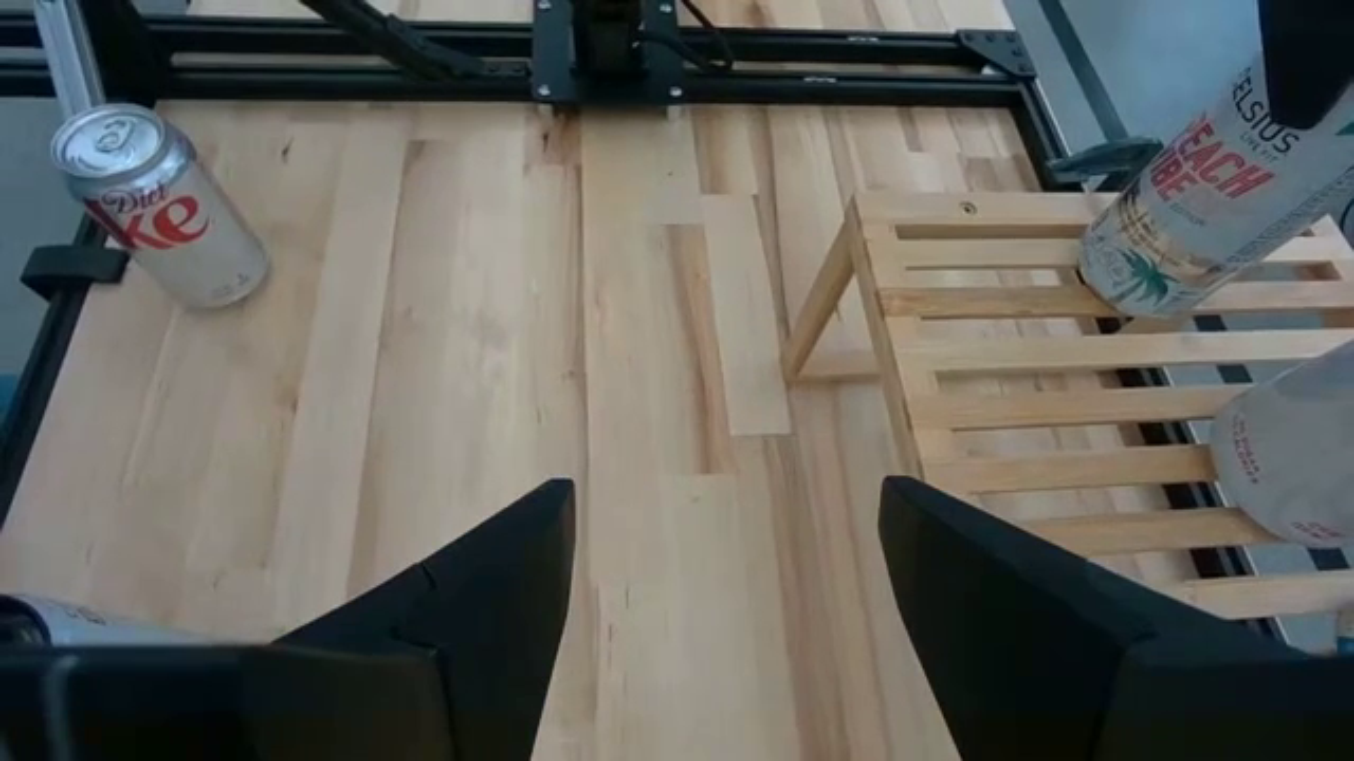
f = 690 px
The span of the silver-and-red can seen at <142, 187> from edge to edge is 6 cm.
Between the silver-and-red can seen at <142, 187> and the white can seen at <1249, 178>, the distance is 51 cm.
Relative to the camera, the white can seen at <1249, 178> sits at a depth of 24 cm.
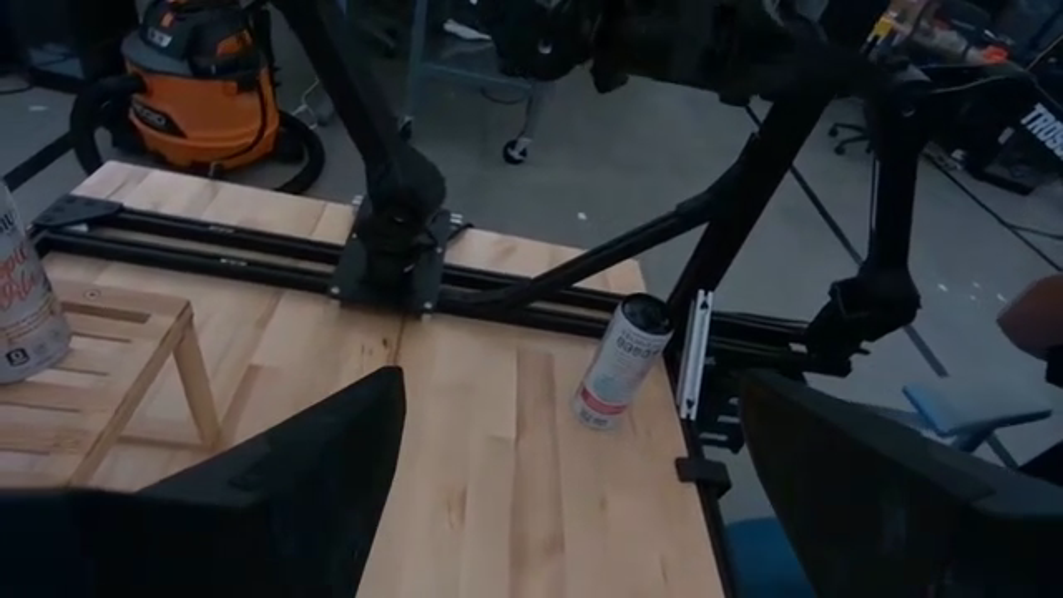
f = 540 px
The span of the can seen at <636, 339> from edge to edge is 5 cm.
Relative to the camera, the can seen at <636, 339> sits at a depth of 50 cm.
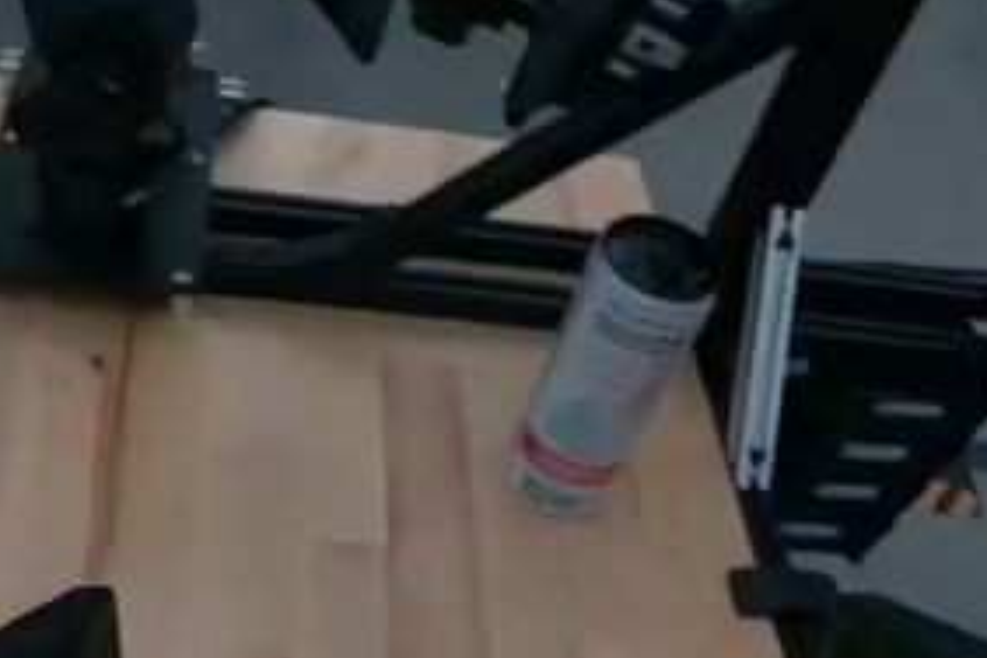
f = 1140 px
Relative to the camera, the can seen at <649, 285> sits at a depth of 48 cm.
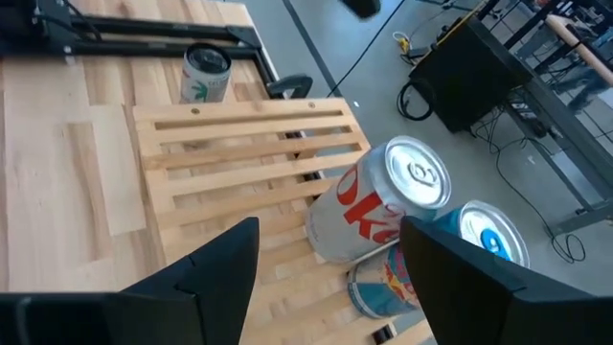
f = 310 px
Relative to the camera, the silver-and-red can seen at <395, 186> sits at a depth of 19 cm.
